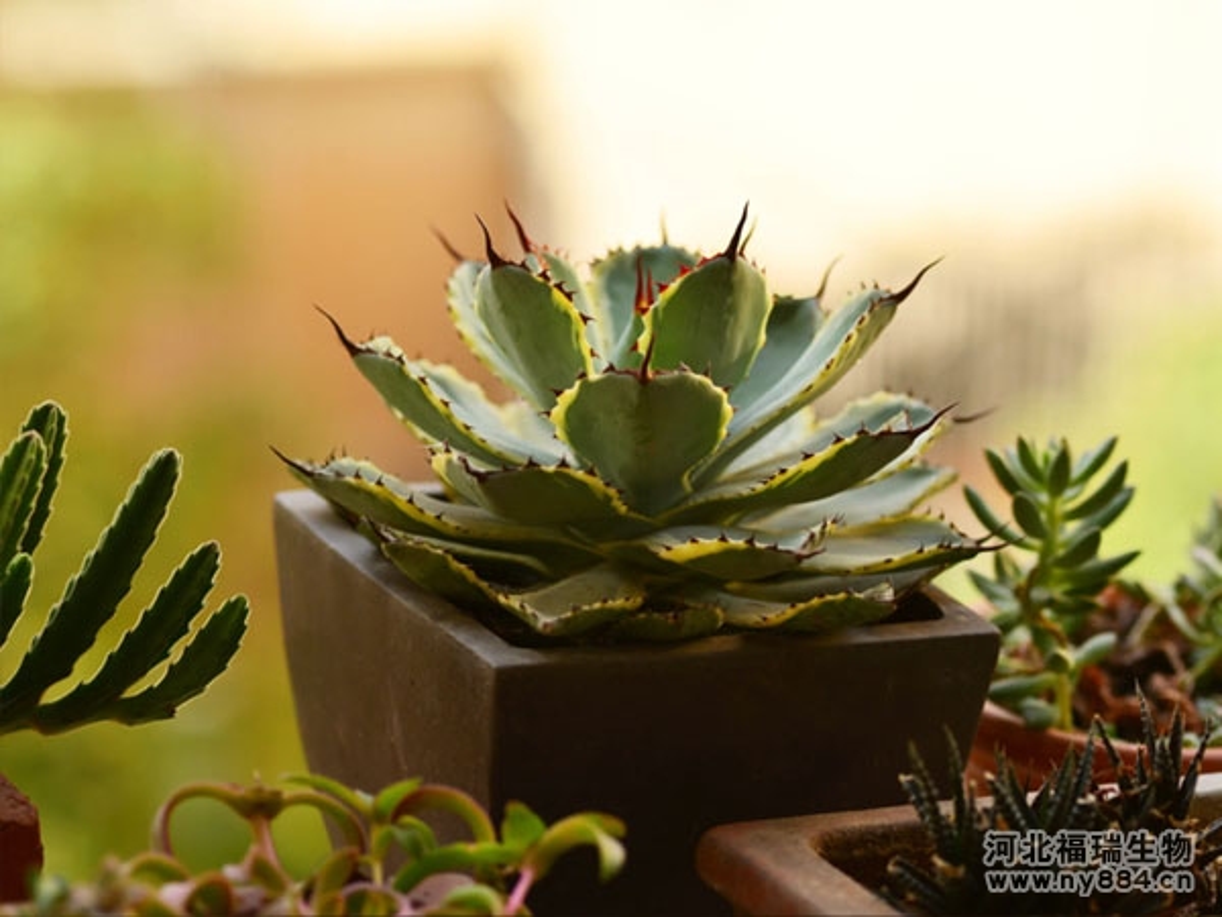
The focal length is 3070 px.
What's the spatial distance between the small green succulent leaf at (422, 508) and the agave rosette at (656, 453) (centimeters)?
5.4cm
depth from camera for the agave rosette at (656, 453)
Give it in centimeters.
65.5cm
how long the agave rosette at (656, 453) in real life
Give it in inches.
5.6in
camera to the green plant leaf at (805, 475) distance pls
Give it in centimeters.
65.7cm
